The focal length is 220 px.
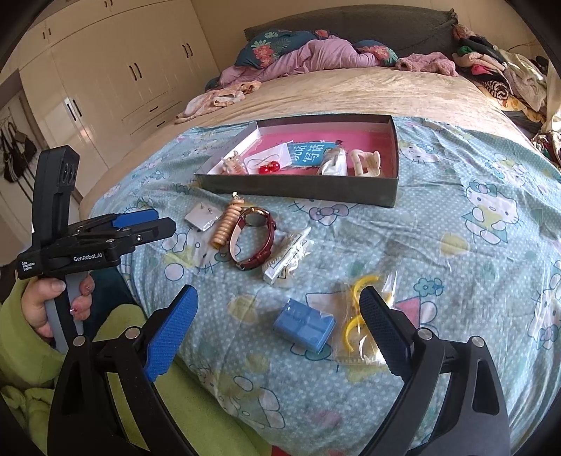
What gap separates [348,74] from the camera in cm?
93.1

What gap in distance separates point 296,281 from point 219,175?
19.3 centimetres

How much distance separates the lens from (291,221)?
0.26 m

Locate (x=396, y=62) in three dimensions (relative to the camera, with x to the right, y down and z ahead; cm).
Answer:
(79.2, -113.1, 95.6)

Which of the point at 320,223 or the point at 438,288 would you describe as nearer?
the point at 438,288

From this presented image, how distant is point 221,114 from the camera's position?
2.689 feet

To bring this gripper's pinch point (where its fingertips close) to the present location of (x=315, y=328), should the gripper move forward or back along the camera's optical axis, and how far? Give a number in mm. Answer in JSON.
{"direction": "forward", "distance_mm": 21}

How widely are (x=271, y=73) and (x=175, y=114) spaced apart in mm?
1460

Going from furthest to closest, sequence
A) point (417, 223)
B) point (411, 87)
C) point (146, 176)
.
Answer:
point (411, 87), point (146, 176), point (417, 223)

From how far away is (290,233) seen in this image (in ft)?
0.78

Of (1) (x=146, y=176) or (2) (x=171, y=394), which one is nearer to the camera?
(2) (x=171, y=394)

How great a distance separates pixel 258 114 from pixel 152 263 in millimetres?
567

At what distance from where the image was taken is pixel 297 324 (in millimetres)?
156

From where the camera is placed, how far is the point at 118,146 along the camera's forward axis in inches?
64.02

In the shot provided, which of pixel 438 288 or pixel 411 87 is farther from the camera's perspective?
pixel 411 87

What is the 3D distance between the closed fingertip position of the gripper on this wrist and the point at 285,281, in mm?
80

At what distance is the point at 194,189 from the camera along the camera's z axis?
1.150 ft

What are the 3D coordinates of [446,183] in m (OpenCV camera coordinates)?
(0.224, -0.062, 0.217)

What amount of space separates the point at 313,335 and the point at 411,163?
0.28m

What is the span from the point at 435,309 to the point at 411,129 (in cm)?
37.0

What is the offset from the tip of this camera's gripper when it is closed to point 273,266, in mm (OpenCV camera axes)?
(-6, -2, 71)

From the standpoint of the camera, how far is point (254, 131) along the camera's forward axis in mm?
458

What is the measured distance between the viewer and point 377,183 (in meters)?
0.21

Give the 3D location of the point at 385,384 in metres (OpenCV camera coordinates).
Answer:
(0.081, 0.117, 0.117)

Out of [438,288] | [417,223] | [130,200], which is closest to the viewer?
[438,288]

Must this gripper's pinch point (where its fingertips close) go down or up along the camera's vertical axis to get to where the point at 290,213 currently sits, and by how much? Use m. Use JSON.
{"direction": "up", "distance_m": 0.057}

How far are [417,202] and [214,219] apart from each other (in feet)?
0.86
